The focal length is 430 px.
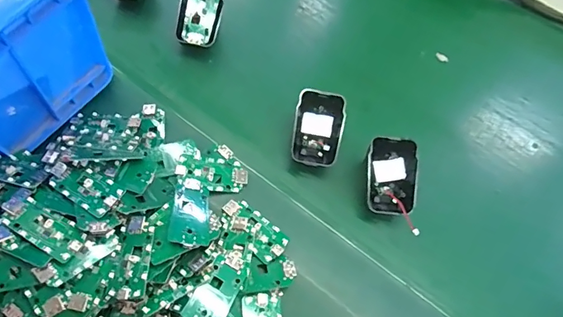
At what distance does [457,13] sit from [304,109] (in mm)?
309

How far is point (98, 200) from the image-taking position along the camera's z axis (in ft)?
1.065

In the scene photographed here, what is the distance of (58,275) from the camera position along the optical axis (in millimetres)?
299

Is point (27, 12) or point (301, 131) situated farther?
point (301, 131)

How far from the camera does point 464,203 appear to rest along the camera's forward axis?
48.9cm

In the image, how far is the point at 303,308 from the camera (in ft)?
1.155

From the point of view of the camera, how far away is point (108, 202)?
0.323 m

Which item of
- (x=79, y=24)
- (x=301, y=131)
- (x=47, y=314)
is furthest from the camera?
(x=301, y=131)

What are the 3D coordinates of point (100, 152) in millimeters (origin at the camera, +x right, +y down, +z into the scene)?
(-154, -5, 354)

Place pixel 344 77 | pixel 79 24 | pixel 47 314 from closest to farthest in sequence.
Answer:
pixel 47 314 → pixel 79 24 → pixel 344 77

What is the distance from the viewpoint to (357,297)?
0.367m

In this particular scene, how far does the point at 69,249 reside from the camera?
0.302 m

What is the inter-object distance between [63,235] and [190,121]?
0.165 m

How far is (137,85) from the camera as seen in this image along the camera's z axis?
427mm

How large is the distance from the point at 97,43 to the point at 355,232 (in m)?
0.291

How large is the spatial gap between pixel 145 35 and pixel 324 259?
305mm

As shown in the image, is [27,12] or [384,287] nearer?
[27,12]

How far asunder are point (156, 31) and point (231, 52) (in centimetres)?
8.6

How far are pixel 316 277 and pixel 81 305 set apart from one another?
190 mm

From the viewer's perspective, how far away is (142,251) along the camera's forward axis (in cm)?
31.7

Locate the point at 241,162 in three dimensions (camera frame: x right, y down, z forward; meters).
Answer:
(-0.038, 0.004, 0.402)

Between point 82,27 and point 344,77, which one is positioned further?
point 344,77

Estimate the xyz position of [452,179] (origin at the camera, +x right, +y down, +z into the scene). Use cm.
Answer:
(18.6, 2.5, 50.0)
